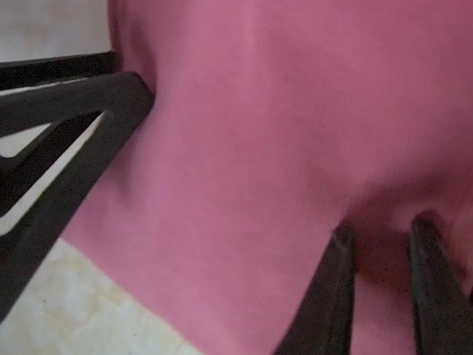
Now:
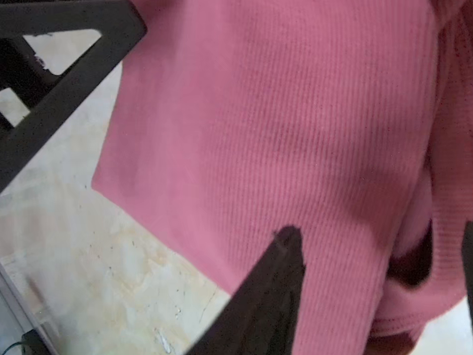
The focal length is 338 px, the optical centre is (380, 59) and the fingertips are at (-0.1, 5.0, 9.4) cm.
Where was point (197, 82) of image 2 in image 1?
[211, 123]
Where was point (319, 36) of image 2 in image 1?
[387, 90]
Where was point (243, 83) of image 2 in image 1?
[280, 131]
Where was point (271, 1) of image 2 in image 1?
[328, 42]
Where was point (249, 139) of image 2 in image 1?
[286, 199]
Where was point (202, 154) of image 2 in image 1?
[217, 213]
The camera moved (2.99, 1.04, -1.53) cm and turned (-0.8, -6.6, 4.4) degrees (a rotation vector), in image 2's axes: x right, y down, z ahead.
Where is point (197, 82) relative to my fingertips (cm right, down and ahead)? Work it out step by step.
Same point in image 1: (211, 123)
Lens distortion: small
Without the rotation = (211, 123) rotated by (0.8, 6.6, -4.4) degrees = (262, 126)
Disparity in x = 262 - 197 = 65 px
Pixels from centre = 262 - 380 = -118 px
Depth = (focal length · move right - pixels from centre · move ahead) / disparity = (338 · 2.99 - (-118) · (-1.53)) / 65 = (1010.62 - 180.54) / 65 = 830.08 / 65 = 12.8 cm
Right of the camera = (x - centre x) · depth / focal length = (197 - 380) · 12.8 / 338 = -6.9 cm
Down from the camera = (y - centre y) · depth / focal length = (82 - 59) · 12.8 / 338 = 0.9 cm
From the fingertips = (right, down, depth) - fingertips = (-6.9, 0.9, 12.8) - (-0.1, 5.0, 9.4) = (-6.8, -4.1, 3.4) cm
Would closing now pinch that exact spot? no
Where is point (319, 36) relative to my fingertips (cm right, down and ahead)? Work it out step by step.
Same point in image 1: (387, 90)
Lens distortion: small
Without the rotation = (387, 90) rotated by (0.8, 6.6, -4.4) degrees = (428, 83)
Disparity in x = 428 - 319 = 109 px
Pixels from centre = 428 - 380 = 48 px
Depth = (focal length · move right - pixels from centre · move ahead) / disparity = (338 · 2.99 - 48 · (-1.53)) / 109 = (1010.62 - (-73.44)) / 109 = 1084.06 / 109 = 9.9 cm
Right of the camera = (x - centre x) · depth / focal length = (319 - 380) · 9.9 / 338 = -1.8 cm
Down from the camera = (y - centre y) · depth / focal length = (36 - 59) · 9.9 / 338 = -0.7 cm
From the fingertips = (right, down, depth) - fingertips = (-1.8, -0.7, 9.9) - (-0.1, 5.0, 9.4) = (-1.7, -5.7, 0.5) cm
Would closing now pinch that exact spot? no
